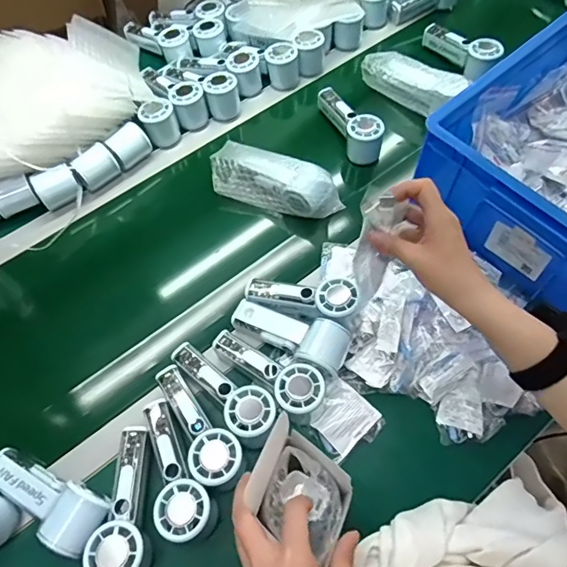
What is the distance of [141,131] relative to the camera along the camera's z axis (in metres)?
0.738

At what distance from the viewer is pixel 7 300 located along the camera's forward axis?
2.620ft

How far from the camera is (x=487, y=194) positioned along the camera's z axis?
57.6cm

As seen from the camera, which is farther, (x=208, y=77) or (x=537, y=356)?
(x=208, y=77)

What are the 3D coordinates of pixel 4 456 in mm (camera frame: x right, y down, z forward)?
(-322, 199, 546)

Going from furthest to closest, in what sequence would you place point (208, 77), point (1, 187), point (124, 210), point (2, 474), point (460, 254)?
1. point (124, 210)
2. point (208, 77)
3. point (1, 187)
4. point (2, 474)
5. point (460, 254)

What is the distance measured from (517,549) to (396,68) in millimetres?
705

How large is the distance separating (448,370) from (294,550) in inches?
13.08

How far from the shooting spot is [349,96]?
1.000 meters

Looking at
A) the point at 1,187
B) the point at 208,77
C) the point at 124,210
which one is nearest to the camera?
the point at 1,187

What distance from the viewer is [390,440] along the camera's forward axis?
0.577 m

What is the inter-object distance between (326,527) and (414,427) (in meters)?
0.223

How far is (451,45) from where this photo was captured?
0.845m

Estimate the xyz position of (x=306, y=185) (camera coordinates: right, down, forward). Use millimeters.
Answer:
(33, -141, 673)

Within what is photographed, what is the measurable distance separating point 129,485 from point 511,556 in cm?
37.5

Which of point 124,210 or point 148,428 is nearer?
point 148,428

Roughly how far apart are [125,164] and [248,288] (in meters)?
0.304

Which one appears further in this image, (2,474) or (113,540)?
(2,474)

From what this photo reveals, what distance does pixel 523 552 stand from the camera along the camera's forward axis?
0.404m

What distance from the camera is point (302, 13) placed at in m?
0.847

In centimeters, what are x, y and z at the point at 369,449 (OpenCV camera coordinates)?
(10.2, 19.7, 57.0)

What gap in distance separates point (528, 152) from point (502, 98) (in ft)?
0.282

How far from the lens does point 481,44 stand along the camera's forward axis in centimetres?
80.0
